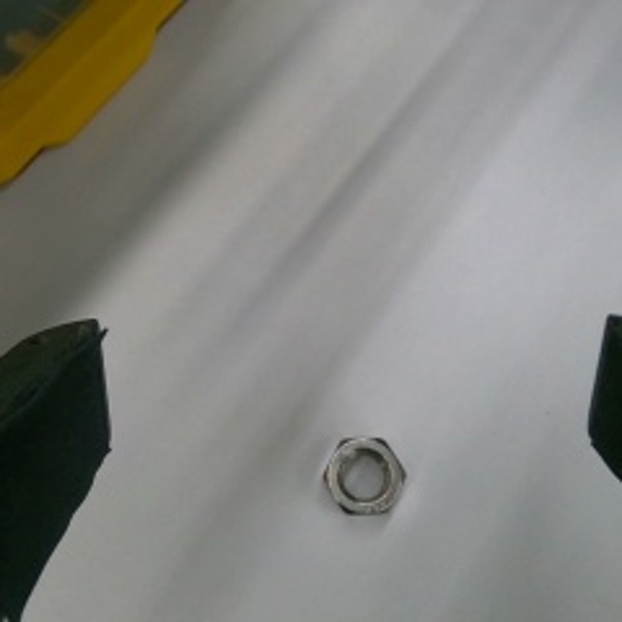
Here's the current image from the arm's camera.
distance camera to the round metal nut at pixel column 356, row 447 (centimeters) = 16.4
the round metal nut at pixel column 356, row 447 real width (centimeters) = 2.3
